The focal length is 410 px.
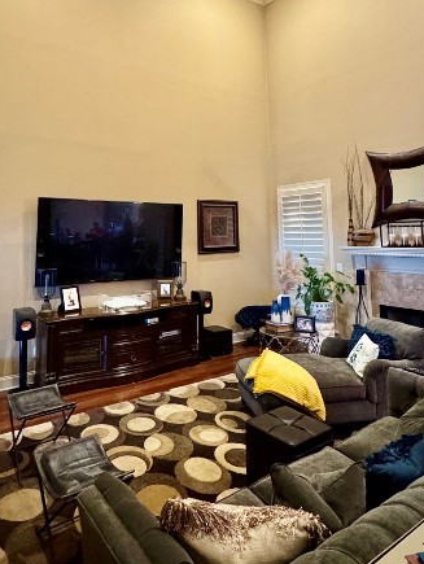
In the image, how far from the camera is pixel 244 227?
6.73 metres

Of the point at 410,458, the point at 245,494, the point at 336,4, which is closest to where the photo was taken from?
the point at 410,458

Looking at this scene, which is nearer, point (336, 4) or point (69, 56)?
point (69, 56)

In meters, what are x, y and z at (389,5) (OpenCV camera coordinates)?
(2.42, -3.76, 5.03)

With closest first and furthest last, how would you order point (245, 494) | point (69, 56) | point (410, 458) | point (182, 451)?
point (410, 458)
point (245, 494)
point (182, 451)
point (69, 56)

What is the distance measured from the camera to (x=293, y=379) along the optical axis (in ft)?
10.8

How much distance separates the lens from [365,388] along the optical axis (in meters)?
3.74

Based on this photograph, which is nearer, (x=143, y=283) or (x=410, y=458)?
(x=410, y=458)

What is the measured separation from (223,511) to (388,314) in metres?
4.79

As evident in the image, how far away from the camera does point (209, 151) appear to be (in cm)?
614

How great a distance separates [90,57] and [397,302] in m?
5.09

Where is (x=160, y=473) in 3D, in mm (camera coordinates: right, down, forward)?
(-389, 1289, 3200)

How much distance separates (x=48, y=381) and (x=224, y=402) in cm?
188

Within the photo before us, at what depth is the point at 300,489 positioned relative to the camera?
1770 mm

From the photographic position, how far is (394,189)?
530cm

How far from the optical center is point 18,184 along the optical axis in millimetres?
4500

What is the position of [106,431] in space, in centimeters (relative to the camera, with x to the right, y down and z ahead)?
(-93, 122, 379)

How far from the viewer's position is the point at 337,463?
2.59m

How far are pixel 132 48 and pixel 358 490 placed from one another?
552 cm

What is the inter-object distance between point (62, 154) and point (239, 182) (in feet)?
9.69

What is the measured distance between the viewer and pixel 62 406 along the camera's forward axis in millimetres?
3095

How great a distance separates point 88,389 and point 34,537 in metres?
2.23
